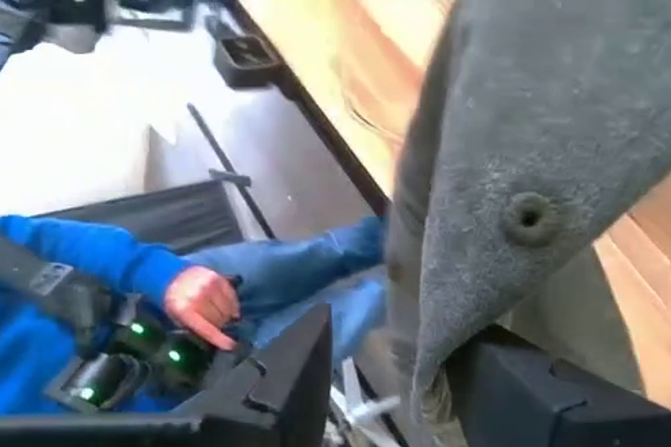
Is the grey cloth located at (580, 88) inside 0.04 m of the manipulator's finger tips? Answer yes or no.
No.
